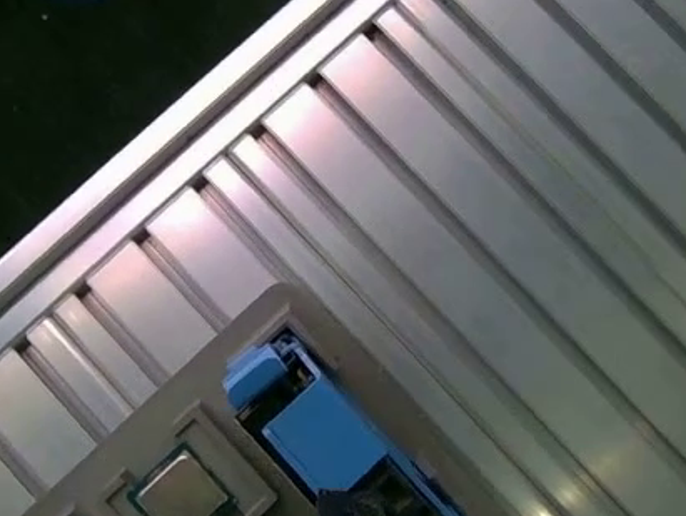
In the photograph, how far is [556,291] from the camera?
1.105 ft

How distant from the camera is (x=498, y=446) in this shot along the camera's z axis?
0.332m

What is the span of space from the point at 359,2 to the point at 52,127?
3.016 ft

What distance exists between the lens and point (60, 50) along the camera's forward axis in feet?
3.659

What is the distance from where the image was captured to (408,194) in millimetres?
336

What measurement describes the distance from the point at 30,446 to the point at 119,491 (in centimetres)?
5.3

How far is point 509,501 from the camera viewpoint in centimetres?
32.9

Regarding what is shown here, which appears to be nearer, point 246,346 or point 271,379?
point 271,379

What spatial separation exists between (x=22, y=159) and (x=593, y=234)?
3.359 ft

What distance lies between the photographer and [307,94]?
0.336 metres

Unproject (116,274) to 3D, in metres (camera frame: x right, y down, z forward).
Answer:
(-0.113, 0.008, 0.323)

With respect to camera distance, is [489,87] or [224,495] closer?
[224,495]

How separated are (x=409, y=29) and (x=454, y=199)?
0.092 metres

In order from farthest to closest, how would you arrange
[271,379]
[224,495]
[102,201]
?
[102,201], [224,495], [271,379]

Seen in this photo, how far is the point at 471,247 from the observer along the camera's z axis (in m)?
0.337

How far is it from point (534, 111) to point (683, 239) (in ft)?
0.327

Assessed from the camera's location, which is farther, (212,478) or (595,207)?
(595,207)

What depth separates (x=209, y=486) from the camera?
0.983 ft

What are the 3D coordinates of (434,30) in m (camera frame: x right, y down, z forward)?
(0.048, -0.118, 0.343)

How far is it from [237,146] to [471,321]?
5.76 inches

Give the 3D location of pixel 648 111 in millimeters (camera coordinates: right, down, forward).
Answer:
(158, -76, 346)

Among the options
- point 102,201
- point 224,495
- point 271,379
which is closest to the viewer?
point 271,379

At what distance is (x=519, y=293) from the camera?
337mm
